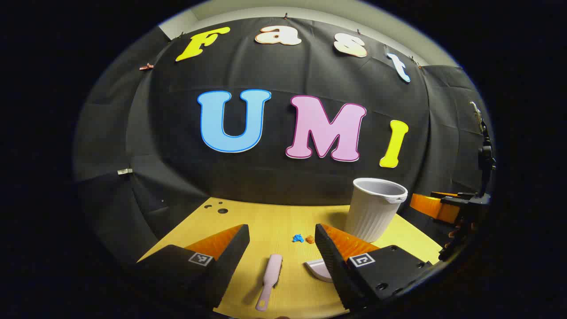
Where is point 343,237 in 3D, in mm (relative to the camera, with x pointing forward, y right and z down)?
(111, 60, 84)

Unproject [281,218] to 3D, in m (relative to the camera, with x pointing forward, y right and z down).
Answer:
(0.606, -0.005, 0.292)

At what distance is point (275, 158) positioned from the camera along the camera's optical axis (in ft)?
2.055

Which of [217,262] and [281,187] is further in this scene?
[281,187]

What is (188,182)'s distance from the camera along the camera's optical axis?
2.065 ft

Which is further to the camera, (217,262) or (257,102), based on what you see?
(257,102)

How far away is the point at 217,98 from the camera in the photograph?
1.691ft

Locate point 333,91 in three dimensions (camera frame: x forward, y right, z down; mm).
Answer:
(518, 220, -347)

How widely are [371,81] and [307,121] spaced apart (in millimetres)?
412

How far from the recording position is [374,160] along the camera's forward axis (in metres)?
0.606

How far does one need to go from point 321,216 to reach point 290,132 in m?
0.471

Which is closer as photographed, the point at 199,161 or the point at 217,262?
the point at 217,262

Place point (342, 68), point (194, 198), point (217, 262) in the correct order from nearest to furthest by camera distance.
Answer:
point (217, 262), point (342, 68), point (194, 198)

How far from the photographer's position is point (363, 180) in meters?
0.553

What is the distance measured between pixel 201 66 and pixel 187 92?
0.172 metres

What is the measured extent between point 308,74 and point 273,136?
0.352 metres

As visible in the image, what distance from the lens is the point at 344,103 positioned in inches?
20.93

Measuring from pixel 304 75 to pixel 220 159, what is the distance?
575mm

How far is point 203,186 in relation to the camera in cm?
65.9

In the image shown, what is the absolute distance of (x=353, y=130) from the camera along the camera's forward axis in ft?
1.852

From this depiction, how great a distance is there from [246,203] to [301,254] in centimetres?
43.5

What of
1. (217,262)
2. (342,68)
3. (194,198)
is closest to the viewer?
(217,262)

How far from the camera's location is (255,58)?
470 mm
